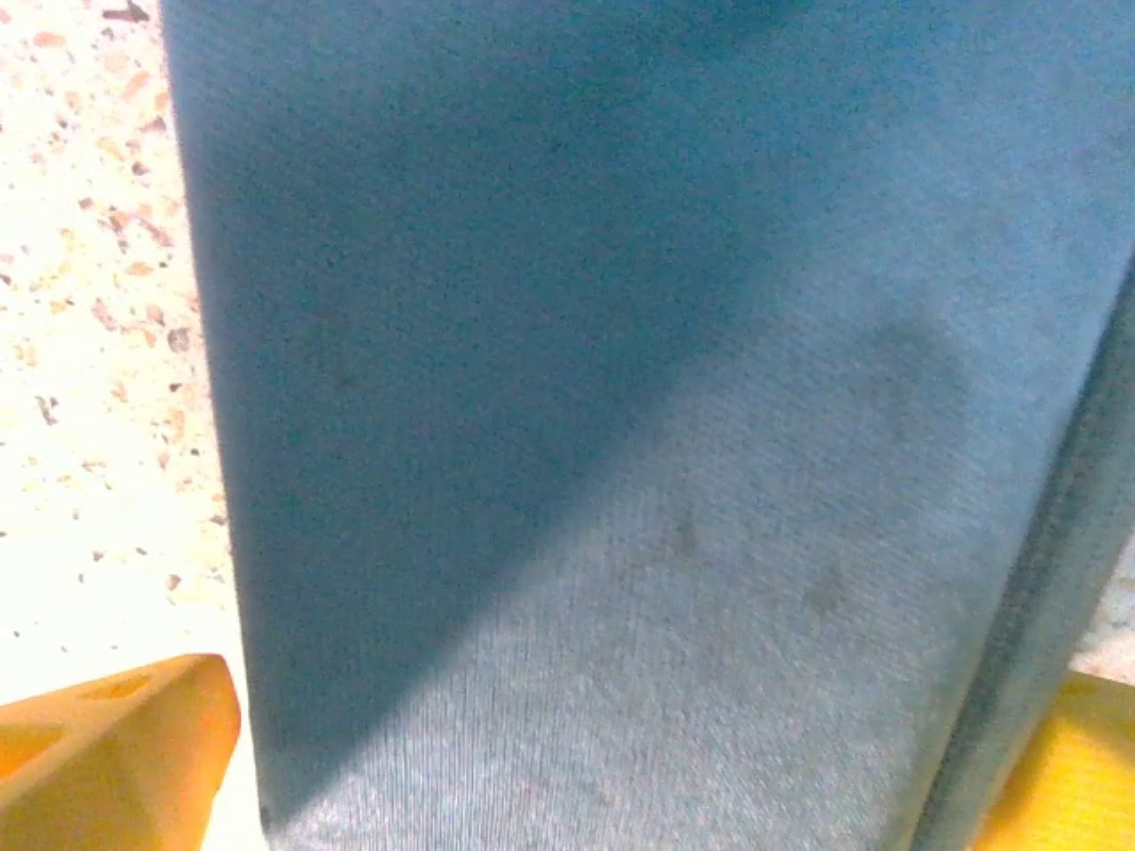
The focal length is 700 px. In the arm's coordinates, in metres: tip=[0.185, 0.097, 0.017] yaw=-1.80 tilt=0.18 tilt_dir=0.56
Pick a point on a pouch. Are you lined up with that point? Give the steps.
Pouch: at (673, 442)
Spot straight below the gripper: (580, 690)
Offset right in the picture ≈ 0.011 m
Offset up in the picture ≈ 0.038 m
Picture right, in the arm's axes = (cos(yaw), sin(yaw)) = (cos(-1.80), sin(-1.80)) = (-0.227, -0.974)
Picture up, in the arm's axes = (-sin(yaw), cos(yaw)) = (0.974, -0.227)
Move = offset right × picture right + offset up × picture up = 0.011 × (-0.227, -0.974) + 0.038 × (0.974, -0.227) = (0.035, -0.019) m
Goal = tip + move = (0.185, 0.097) + (0.035, -0.019) = (0.220, 0.078) m
Length of the move = √(0.035² + (-0.019)²) = 0.040 m
Lined up (within 0.02 m)? 0.040 ≥ 0.02, so no
